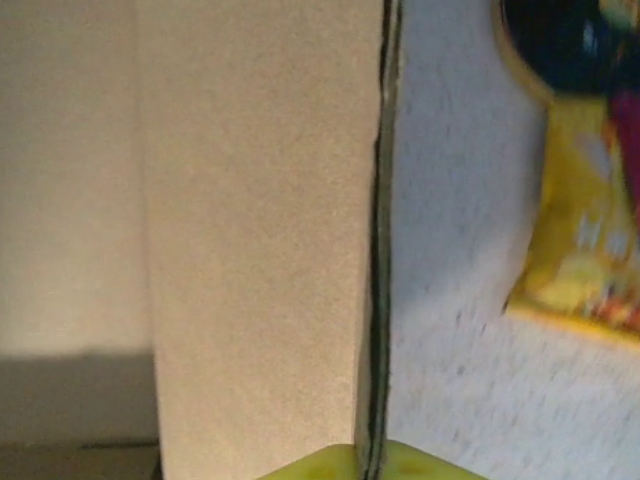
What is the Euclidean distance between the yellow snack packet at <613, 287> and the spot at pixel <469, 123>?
They're about 13.0 cm apart.
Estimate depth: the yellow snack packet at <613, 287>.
Maybe 27.9 cm.
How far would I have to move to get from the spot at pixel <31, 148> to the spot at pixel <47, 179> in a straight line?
It's about 1.6 cm.
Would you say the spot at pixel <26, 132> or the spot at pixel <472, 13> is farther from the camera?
The spot at pixel <472, 13>, I'd say.
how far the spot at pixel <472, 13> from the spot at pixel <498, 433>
Around 26.3 cm, point to point.
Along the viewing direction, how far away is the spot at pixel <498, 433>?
About 30.3 cm from the camera.
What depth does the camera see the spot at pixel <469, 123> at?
Estimated at 33.7 cm.
